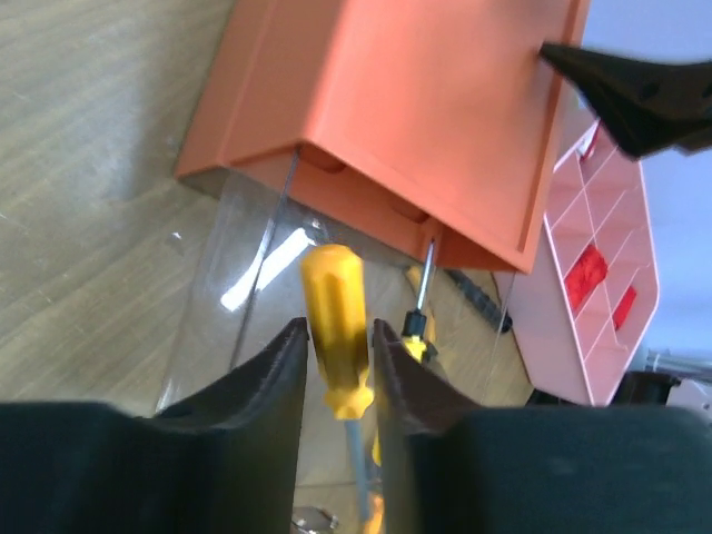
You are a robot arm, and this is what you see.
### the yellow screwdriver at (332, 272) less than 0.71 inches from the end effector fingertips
Nope

